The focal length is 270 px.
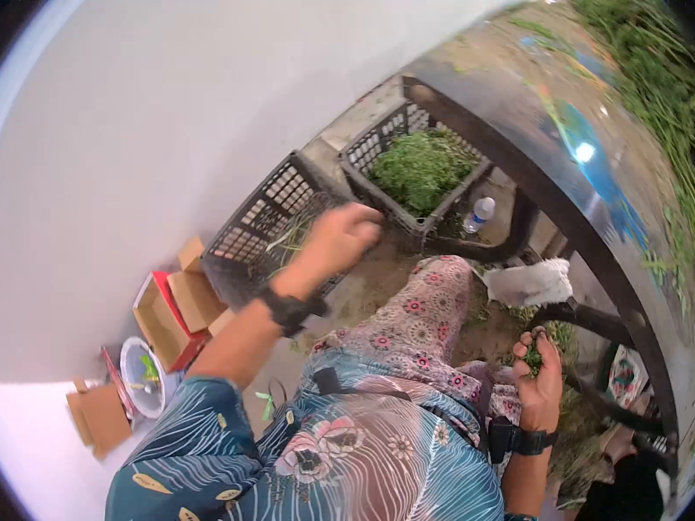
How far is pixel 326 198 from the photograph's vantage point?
1.05 m

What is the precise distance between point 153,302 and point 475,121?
121.9 cm

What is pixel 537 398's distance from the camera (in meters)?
0.25

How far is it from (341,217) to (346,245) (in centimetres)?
4.1

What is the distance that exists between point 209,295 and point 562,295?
3.777 ft

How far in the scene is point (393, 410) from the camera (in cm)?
23.5

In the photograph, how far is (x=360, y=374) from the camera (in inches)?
13.54

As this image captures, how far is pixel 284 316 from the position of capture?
299 mm

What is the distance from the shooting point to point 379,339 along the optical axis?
384 mm

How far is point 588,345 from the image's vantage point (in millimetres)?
714

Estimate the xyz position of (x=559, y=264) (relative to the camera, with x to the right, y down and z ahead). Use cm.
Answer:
(43.0, 0.5, 41.6)

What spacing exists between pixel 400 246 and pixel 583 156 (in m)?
0.80

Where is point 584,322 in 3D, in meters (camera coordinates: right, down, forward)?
(0.495, 0.125, 0.381)

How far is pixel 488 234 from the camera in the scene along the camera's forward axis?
0.89 metres

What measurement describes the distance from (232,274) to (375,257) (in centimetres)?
53.0

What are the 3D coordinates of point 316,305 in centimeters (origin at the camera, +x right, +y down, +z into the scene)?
(-3.9, 5.6, 33.0)

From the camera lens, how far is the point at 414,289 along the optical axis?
1.490 feet
